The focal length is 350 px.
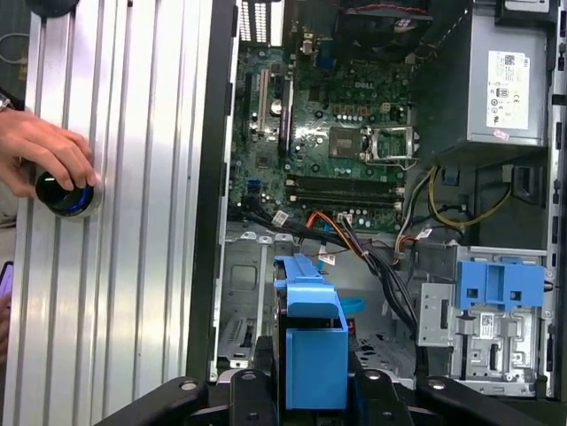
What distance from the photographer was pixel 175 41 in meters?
0.504

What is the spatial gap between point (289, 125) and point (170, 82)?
8.17 inches

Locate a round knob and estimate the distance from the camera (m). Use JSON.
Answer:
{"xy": [63, 197], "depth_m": 0.442}

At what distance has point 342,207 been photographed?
475mm

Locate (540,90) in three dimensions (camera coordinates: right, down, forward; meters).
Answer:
(0.262, -0.128, 0.350)

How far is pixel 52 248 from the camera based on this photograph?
1.593 feet

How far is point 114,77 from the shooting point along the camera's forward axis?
0.498 meters

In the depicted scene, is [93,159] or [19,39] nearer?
[93,159]

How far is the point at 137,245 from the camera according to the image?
491mm

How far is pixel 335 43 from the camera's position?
16.42 inches

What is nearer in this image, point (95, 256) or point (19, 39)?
point (95, 256)

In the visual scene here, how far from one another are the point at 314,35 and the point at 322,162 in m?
0.165

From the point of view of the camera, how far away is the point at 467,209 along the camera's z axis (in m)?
0.495

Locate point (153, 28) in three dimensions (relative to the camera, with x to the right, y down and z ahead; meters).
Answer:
(-0.185, -0.272, 0.504)

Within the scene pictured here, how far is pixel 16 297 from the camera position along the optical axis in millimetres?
482

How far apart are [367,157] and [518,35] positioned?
0.206 m

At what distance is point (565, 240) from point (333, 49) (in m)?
0.324

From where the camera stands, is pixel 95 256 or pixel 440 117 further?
pixel 95 256
